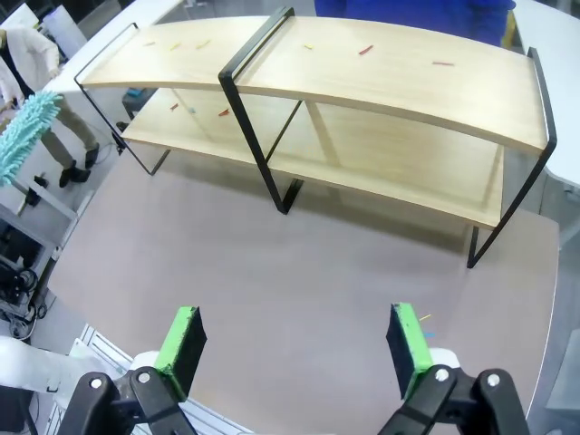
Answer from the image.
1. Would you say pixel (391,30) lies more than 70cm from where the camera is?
No.
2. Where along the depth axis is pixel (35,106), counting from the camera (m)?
0.539m.
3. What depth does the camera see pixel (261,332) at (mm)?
584mm.
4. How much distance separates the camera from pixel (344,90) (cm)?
35.5cm.
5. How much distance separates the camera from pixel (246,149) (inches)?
23.1in.
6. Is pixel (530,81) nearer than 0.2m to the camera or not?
No.
